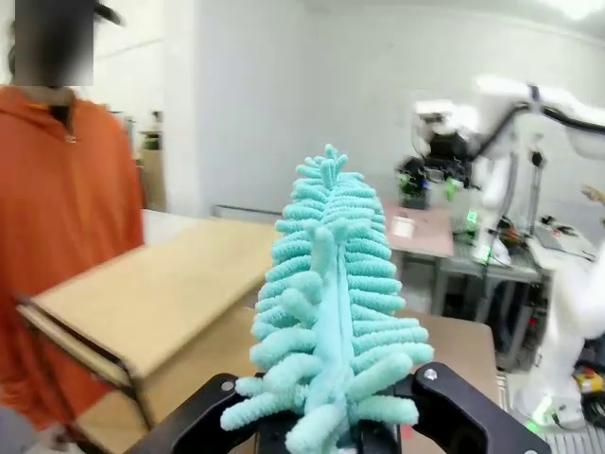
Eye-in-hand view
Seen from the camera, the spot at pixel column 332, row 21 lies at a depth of 303.0 cm.
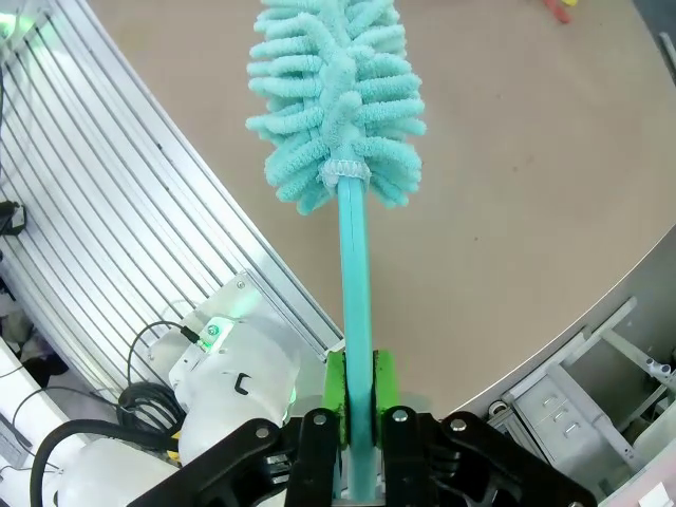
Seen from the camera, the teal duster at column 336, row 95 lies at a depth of 12.0 cm.
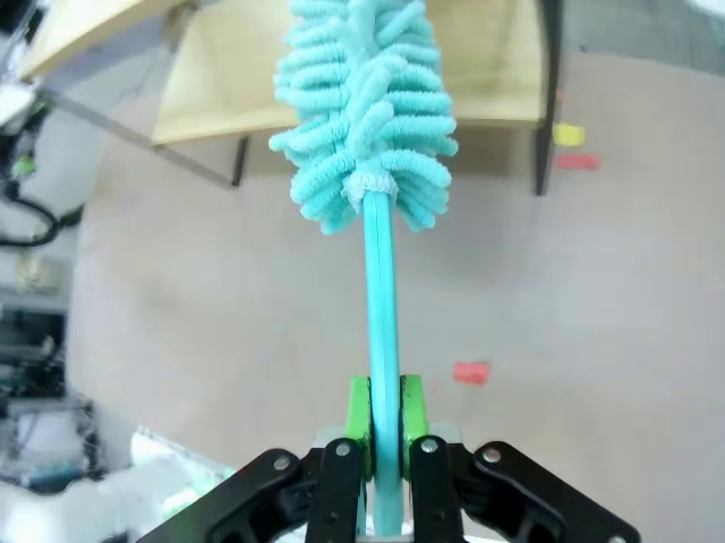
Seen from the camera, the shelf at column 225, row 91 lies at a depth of 36.7 cm.
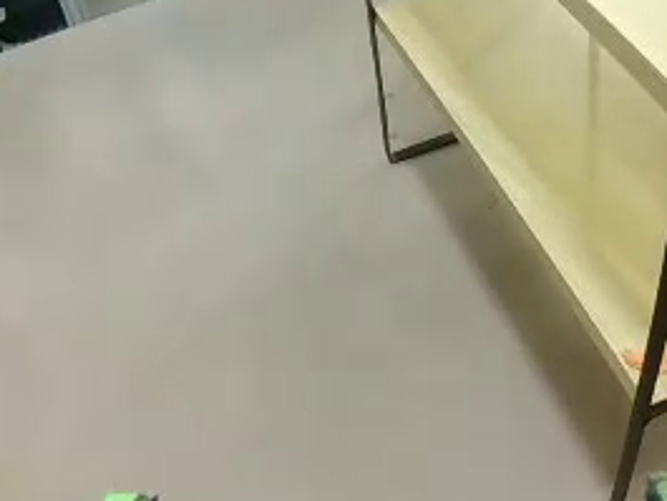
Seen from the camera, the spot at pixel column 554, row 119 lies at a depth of 57.3 cm.
